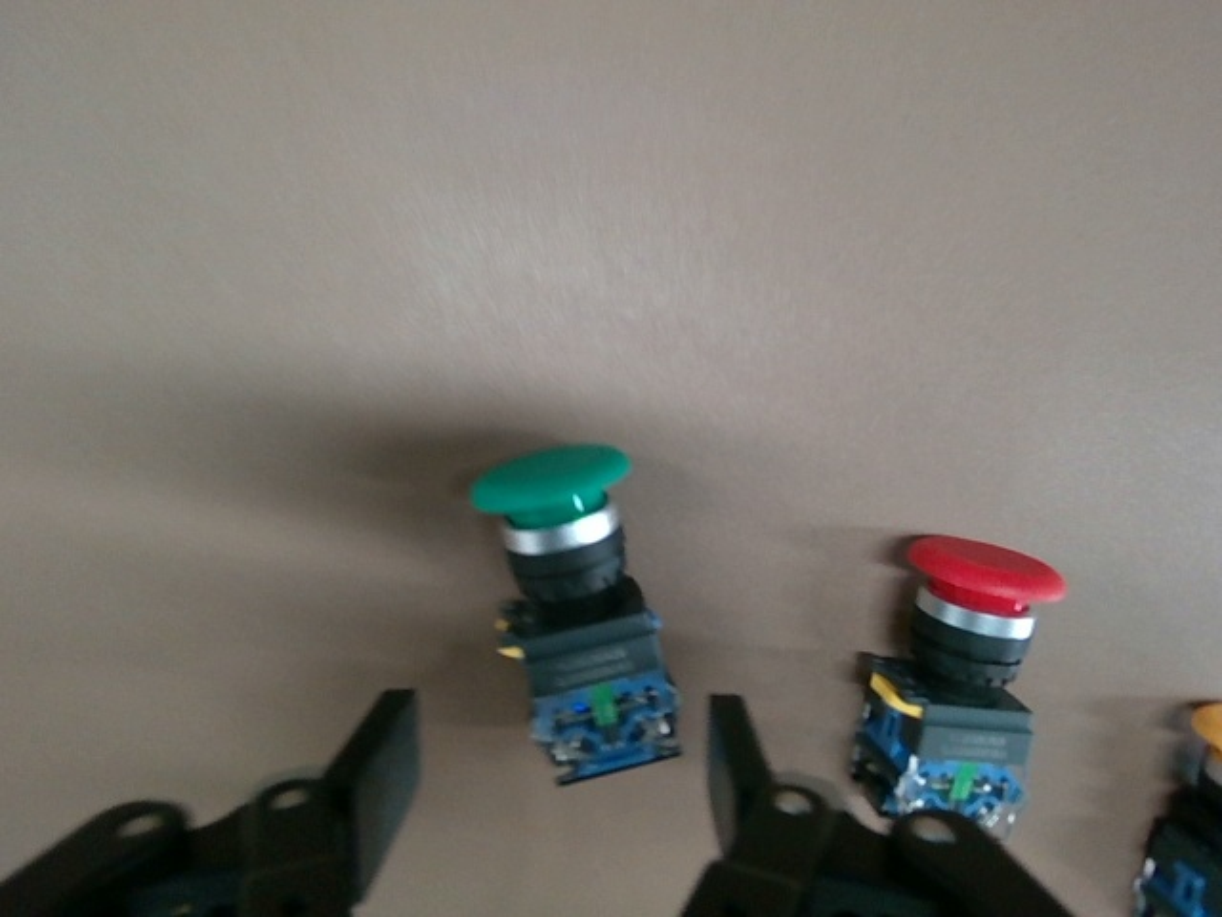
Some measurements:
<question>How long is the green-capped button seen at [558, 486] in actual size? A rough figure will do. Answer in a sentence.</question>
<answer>The overall length of the green-capped button seen at [558, 486] works out to 37 millimeters.</answer>
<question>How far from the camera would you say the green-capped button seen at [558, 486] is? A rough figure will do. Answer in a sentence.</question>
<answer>The picture puts the green-capped button seen at [558, 486] at a depth of 170 millimeters.</answer>
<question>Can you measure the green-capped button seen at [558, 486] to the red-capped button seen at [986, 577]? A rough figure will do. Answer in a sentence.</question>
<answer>Between the green-capped button seen at [558, 486] and the red-capped button seen at [986, 577], the distance is 113 millimeters.</answer>
